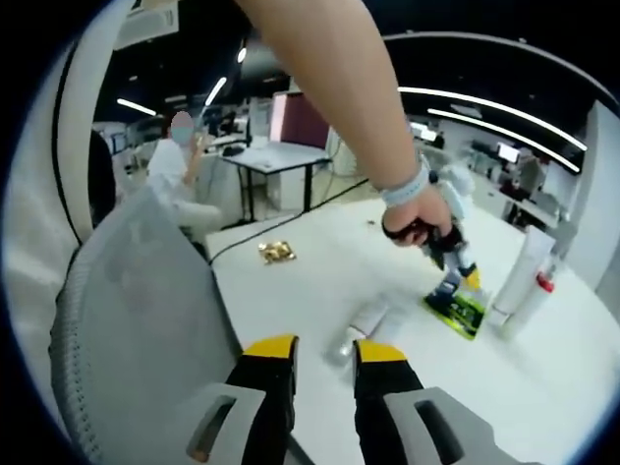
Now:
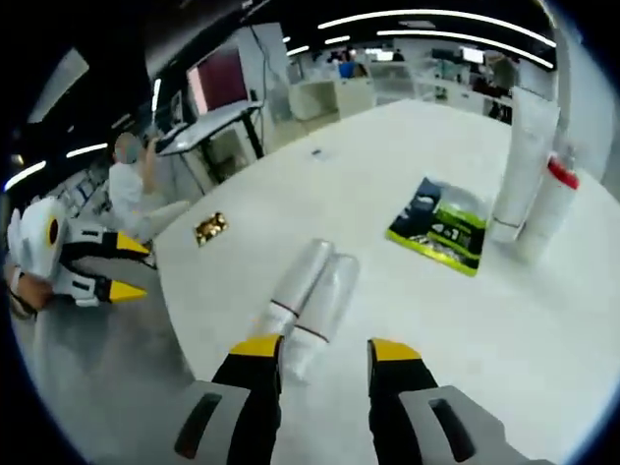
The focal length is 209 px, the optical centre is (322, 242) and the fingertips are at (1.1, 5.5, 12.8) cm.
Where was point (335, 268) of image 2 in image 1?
[382, 318]
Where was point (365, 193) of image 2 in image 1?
[407, 268]
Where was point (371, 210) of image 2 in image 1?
[411, 283]
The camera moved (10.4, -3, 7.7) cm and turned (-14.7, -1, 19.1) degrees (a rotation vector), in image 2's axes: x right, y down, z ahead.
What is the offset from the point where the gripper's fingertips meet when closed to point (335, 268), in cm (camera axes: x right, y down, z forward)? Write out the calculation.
Match in image 1: (382, 318)
Lens distortion: too large to triangulate
Depth by eye: about 19.0 cm
Right of the camera = (x - centre x) * depth / focal length = (335 - 322) * 19.0 / 209 = 1.2 cm
Down from the camera = (y - centre y) * depth / focal length = (268 - 242) * 19.0 / 209 = 2.4 cm
From the fingertips = (right, down, depth) - fingertips = (1.2, 2.4, 19.0) - (1.1, 5.5, 12.8) = (0.1, -3.1, 6.2) cm
Between the fingers? no
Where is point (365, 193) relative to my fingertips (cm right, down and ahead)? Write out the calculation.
Match in image 1: (407, 268)
Lens distortion: too large to triangulate
Depth by eye: about 30.4 cm
Right of the camera: about 6.4 cm
Down from the camera: about -7.5 cm
From the fingertips = (right, down, depth) - fingertips = (6.4, -7.5, 30.4) - (1.1, 5.5, 12.8) = (5.3, -13.0, 17.6) cm
Between the fingers? no
